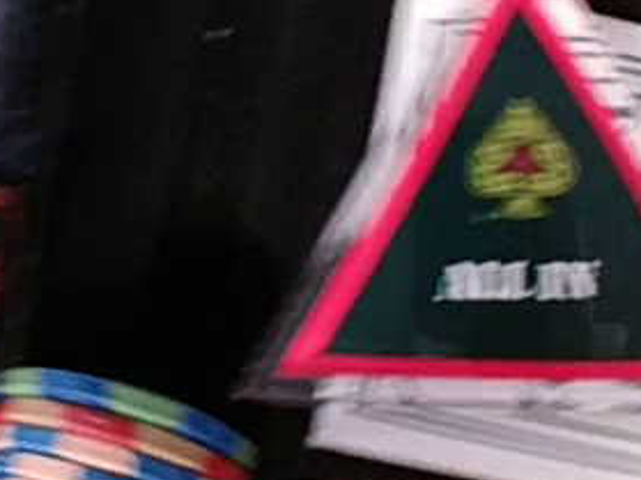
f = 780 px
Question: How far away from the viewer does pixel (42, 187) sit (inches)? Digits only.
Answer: 4.4

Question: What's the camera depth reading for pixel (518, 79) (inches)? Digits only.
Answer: 3.7

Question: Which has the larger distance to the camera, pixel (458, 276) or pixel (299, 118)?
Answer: pixel (299, 118)

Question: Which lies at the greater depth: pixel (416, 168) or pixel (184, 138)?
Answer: pixel (184, 138)

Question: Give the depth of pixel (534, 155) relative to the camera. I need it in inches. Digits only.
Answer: 3.7

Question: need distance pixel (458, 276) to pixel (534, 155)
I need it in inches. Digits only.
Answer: 0.7

